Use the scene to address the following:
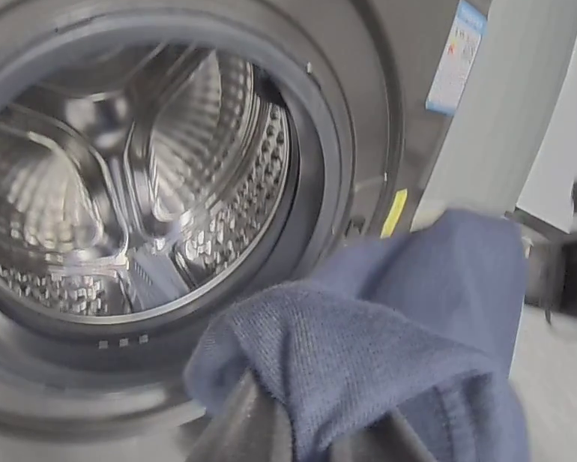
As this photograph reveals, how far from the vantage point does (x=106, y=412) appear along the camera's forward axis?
334mm

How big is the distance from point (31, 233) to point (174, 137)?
0.245m

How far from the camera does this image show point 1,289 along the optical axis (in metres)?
0.295

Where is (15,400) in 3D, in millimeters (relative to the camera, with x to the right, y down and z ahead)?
(-218, 148, 276)

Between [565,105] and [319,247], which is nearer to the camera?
[319,247]

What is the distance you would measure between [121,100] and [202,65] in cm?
12.9

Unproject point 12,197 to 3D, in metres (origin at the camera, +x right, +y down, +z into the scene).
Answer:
(-0.366, -0.028, 0.456)

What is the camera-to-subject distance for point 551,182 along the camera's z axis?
203.0cm

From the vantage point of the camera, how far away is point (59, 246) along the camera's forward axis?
0.527m

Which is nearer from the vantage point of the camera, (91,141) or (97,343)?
(97,343)

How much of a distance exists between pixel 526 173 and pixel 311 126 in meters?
2.308

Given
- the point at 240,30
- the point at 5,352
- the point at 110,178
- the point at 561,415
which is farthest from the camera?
the point at 561,415

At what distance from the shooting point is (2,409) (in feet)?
0.895

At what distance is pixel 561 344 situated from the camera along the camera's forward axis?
1152mm

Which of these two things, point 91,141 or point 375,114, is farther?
point 91,141

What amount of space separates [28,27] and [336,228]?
0.303 meters

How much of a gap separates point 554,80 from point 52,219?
231.0 cm

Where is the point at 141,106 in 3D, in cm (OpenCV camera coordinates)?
(-19.8, -15.9, 48.0)

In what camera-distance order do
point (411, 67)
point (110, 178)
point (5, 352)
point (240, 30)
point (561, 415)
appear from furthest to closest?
point (561, 415) > point (110, 178) > point (411, 67) > point (5, 352) > point (240, 30)

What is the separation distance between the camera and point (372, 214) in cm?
39.9

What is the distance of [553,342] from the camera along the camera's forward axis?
1.152 m

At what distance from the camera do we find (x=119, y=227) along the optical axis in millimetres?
574
